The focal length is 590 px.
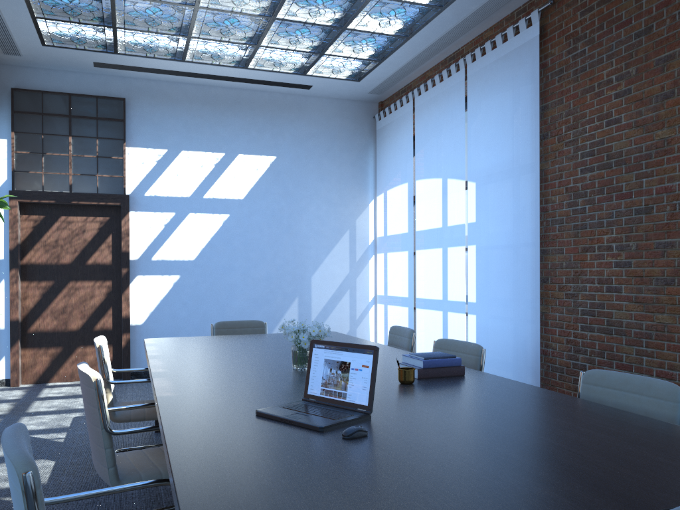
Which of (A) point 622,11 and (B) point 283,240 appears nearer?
(A) point 622,11

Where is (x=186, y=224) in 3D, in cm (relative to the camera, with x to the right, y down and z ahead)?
(-210, -74, 806)

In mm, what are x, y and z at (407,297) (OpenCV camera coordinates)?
(908, 261, 7928)

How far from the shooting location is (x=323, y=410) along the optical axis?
2.37 metres

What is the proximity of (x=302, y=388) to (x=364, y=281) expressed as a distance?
605 centimetres

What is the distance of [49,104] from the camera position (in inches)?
293

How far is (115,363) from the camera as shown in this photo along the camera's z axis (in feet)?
25.6

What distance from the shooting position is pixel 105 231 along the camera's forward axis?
25.5 ft

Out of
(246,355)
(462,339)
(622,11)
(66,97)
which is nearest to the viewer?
(246,355)

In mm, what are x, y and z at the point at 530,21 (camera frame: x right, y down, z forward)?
(1821, -2459, 5632)

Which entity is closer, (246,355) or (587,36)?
(246,355)

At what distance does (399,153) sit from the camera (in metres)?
8.14

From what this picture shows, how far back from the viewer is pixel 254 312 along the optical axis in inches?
330

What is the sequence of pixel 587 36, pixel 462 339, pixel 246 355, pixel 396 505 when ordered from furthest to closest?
1. pixel 462 339
2. pixel 587 36
3. pixel 246 355
4. pixel 396 505

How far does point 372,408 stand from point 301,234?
644 cm

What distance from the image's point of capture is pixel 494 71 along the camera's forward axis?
6.01 metres

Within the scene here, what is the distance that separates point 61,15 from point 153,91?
1966 mm

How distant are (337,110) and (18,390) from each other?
5684 millimetres

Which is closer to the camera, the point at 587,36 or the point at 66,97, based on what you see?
the point at 587,36

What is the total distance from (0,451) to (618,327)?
493cm

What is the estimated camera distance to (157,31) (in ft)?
20.9

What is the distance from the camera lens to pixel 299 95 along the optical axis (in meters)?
8.58

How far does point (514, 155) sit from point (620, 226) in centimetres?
146
